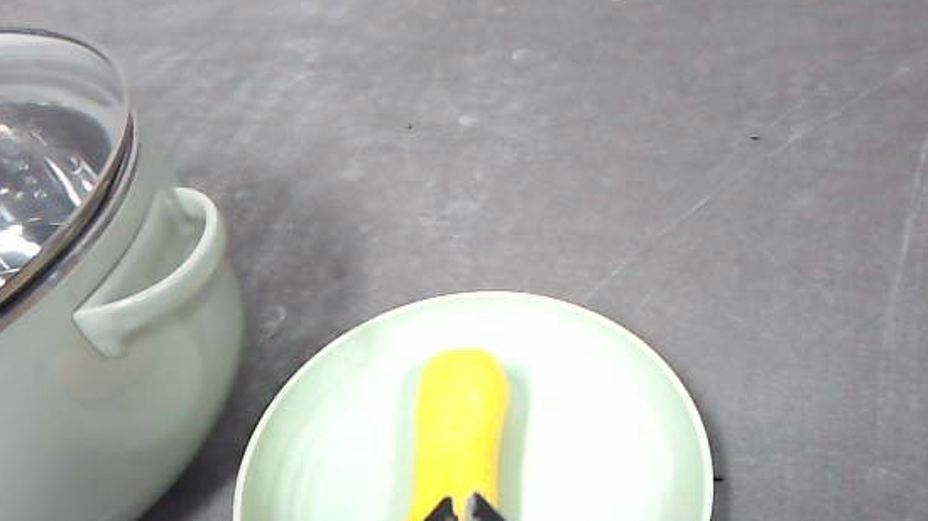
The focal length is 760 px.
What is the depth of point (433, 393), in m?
0.329
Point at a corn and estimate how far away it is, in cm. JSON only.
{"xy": [458, 430], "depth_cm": 31.5}
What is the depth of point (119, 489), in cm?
31.2
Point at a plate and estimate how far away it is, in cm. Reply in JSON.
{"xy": [617, 455], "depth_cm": 33.4}
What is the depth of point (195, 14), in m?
0.688
